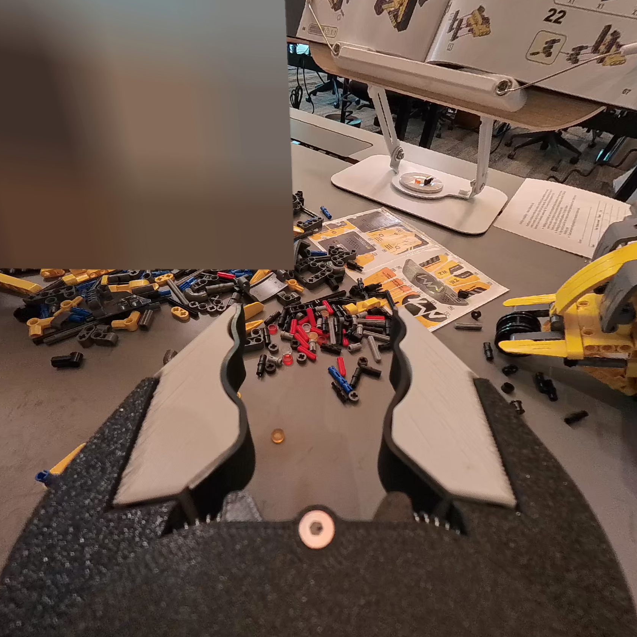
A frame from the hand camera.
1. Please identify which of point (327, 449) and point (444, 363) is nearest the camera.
point (444, 363)
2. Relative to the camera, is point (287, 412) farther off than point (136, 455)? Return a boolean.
true
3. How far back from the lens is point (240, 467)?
6.9 cm
